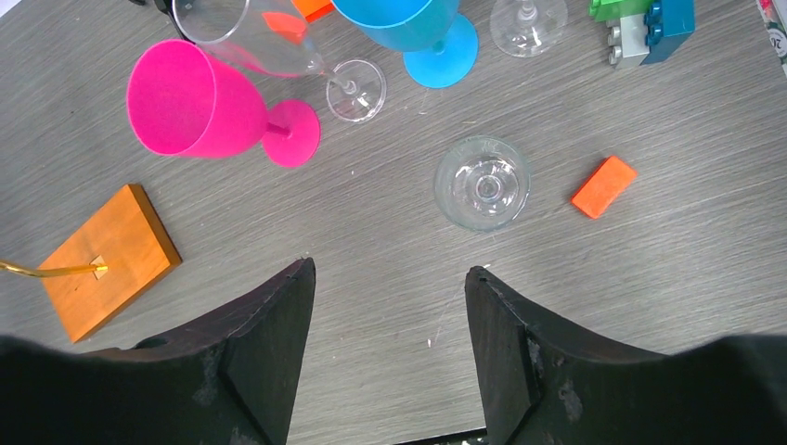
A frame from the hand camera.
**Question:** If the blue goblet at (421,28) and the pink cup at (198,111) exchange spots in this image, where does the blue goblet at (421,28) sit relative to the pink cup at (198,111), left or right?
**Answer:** left

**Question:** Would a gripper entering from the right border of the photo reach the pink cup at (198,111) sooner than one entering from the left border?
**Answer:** no

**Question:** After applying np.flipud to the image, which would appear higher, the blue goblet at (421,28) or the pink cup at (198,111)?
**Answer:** the pink cup

